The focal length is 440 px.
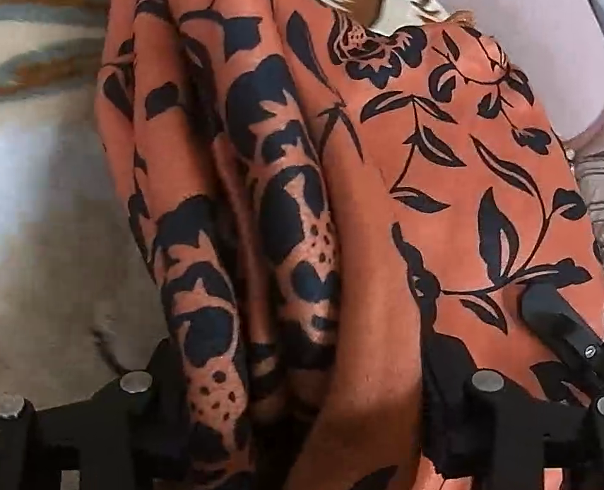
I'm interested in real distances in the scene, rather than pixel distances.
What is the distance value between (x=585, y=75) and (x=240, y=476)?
830 millimetres

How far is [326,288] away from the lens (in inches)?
3.22

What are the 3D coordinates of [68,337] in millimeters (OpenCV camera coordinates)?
(-72, 31, 119)

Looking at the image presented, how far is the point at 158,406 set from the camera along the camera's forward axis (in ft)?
0.266

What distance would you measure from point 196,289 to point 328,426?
0.036 metres

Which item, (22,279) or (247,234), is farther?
(22,279)

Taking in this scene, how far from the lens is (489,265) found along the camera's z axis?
156mm

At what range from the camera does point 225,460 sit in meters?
0.076

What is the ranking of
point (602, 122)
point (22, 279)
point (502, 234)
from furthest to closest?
point (602, 122), point (502, 234), point (22, 279)

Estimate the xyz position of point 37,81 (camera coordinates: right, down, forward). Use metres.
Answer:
(-0.095, -0.055, 0.126)

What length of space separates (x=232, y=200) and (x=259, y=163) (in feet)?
0.033

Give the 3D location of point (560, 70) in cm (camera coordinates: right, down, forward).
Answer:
(43.6, -27.9, 58.8)

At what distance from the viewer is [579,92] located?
639mm

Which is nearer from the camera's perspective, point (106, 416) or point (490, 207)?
point (106, 416)

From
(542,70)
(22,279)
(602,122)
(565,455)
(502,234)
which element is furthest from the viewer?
(602,122)

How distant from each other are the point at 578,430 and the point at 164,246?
0.297 ft

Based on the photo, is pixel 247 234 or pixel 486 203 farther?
pixel 486 203

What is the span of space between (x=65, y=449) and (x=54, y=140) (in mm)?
104

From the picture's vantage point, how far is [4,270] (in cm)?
10.8

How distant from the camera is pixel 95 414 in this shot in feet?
0.237

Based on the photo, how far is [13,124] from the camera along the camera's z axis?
0.386ft

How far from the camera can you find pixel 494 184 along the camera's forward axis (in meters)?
0.168

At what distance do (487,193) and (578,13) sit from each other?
2.091ft
